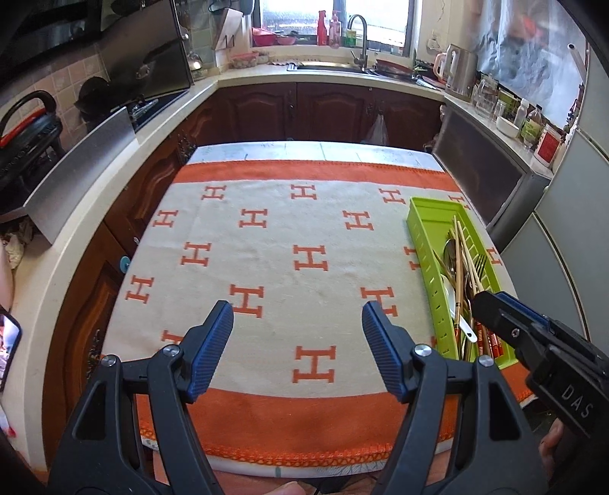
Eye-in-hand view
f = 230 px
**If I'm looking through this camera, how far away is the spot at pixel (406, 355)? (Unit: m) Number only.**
0.072

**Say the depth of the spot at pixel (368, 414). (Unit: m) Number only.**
0.196

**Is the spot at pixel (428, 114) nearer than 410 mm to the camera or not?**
no

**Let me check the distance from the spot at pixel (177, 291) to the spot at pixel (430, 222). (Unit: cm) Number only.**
43.9

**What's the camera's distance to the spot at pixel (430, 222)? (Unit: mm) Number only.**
385

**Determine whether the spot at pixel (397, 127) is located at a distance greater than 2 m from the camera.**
no

